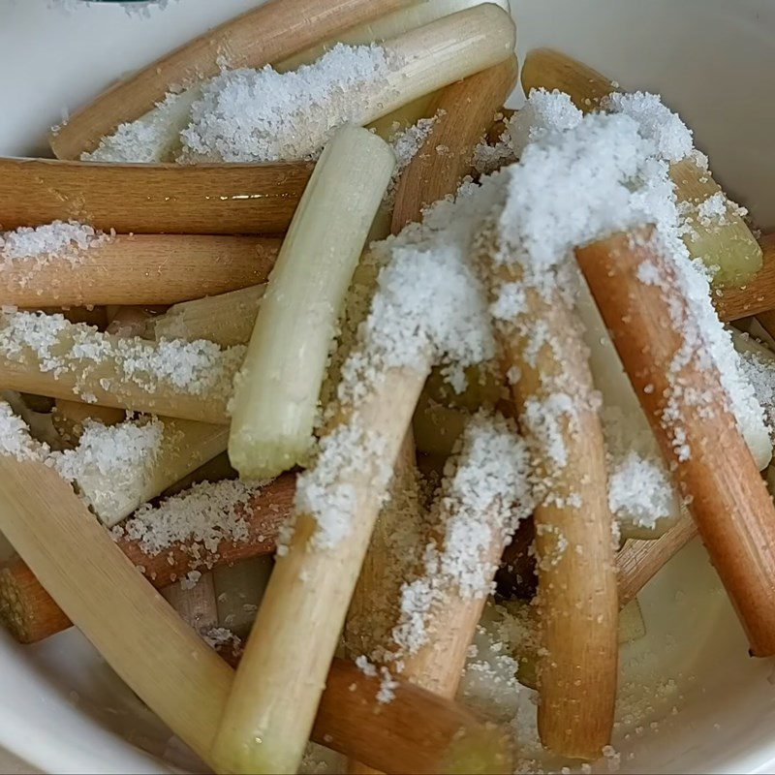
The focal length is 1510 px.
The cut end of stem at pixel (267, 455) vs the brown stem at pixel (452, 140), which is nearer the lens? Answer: the cut end of stem
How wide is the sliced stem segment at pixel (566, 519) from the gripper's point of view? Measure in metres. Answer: 0.009 m
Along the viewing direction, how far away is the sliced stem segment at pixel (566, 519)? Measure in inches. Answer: 6.9 in
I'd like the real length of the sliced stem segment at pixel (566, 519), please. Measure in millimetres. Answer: 58 mm
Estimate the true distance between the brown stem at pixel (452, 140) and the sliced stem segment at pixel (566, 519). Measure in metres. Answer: 0.063 m
